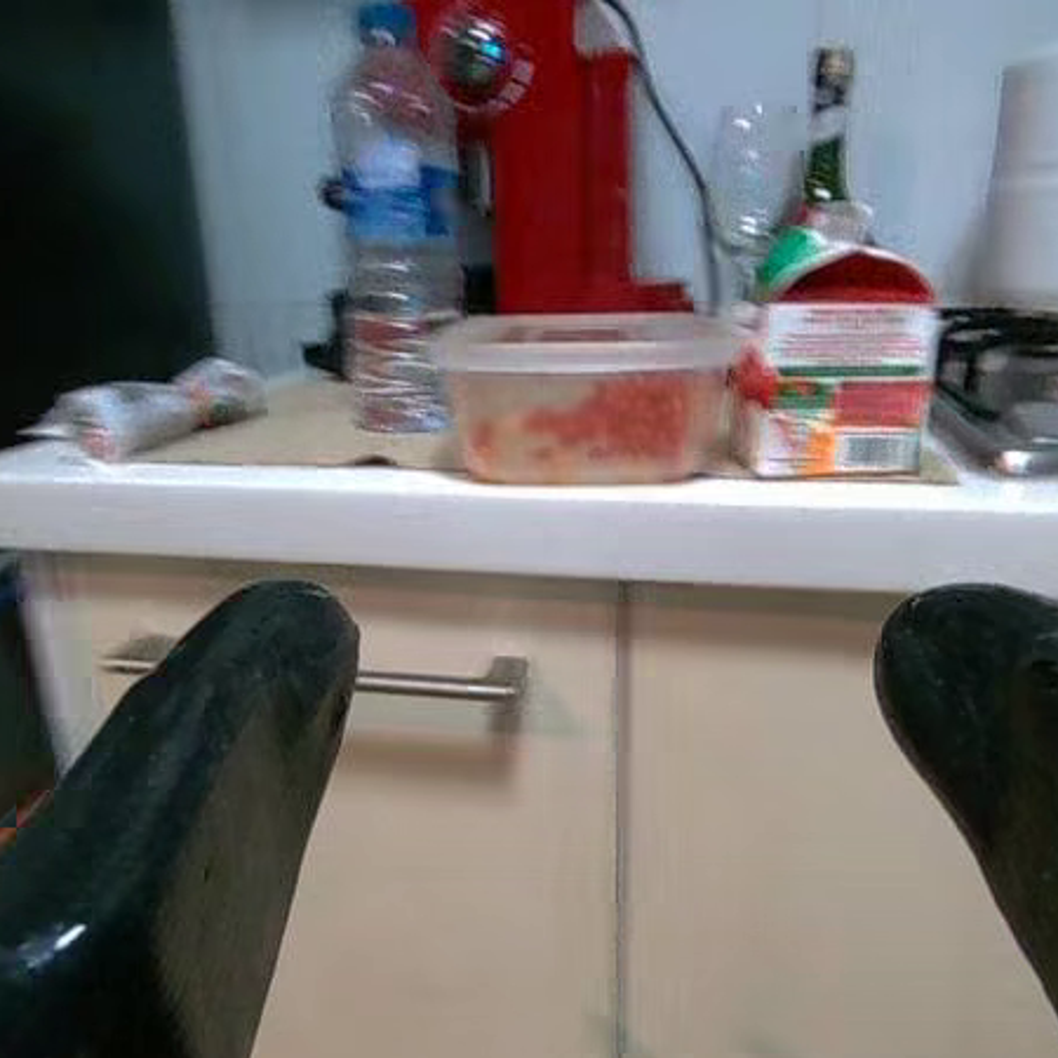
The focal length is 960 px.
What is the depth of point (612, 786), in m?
0.46
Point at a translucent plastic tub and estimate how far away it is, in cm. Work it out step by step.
Position in the image: (560, 398)
Edges: (451, 401), (723, 396)
Size in the image = sqrt((723 - 451)**2 + (401 - 396)**2) = 272 px
Physical size ~ 11.7 cm
Distance = focal length * physical size / size in the image = 960 * 11.7 / 272 = 41.3 cm
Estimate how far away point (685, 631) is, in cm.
42.2
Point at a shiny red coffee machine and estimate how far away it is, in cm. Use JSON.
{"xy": [539, 99], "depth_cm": 71.0}
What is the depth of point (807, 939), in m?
0.46
